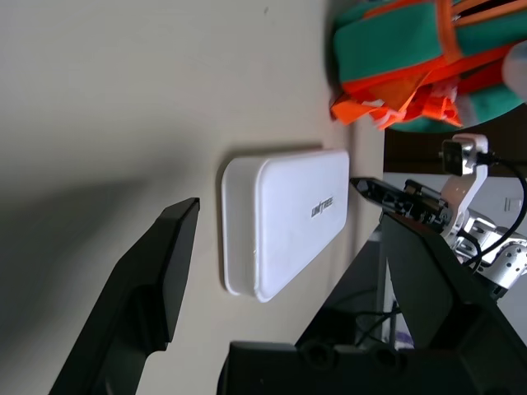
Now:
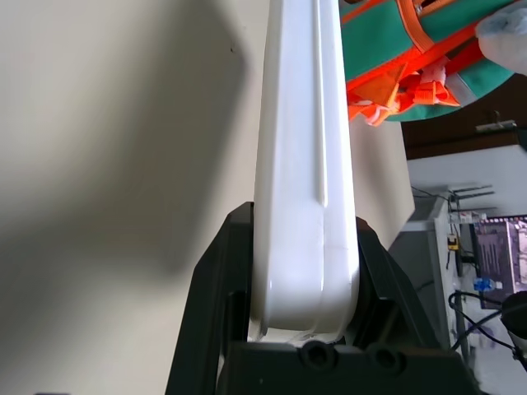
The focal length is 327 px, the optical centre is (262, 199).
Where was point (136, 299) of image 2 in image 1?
hidden
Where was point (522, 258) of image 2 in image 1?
hidden
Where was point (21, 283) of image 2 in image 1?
out of view
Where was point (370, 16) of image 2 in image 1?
[405, 14]
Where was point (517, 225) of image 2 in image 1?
hidden
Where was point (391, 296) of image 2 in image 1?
on the gripper
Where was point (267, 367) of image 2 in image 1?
on the gripper
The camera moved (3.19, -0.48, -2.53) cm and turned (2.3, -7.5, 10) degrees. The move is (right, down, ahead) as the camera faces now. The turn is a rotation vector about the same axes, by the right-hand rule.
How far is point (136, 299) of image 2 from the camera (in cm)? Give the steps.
In image 1: hidden, so can't triangulate
Estimated depth ≈ 16.8 cm
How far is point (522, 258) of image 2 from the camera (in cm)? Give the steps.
In image 1: hidden, so can't triangulate
Estimated depth ≈ 164.1 cm
